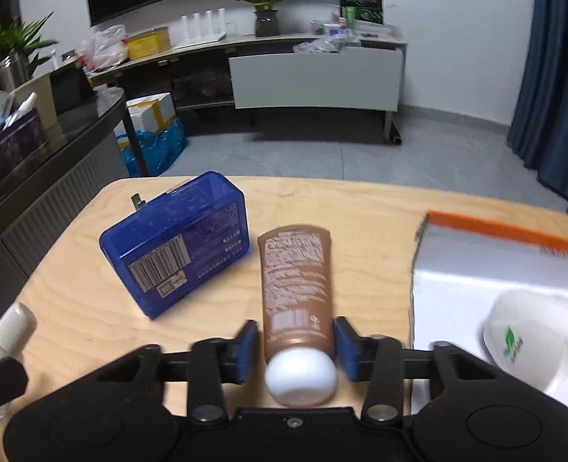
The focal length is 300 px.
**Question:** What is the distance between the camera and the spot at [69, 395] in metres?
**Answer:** 0.049

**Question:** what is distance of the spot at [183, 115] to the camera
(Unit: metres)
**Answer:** 1.428

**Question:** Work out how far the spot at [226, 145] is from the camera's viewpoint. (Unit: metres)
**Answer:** 1.258

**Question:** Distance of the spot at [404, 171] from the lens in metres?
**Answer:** 1.035

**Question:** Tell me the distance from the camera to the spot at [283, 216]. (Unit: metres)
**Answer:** 0.239

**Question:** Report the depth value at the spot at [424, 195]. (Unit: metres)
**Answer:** 0.249

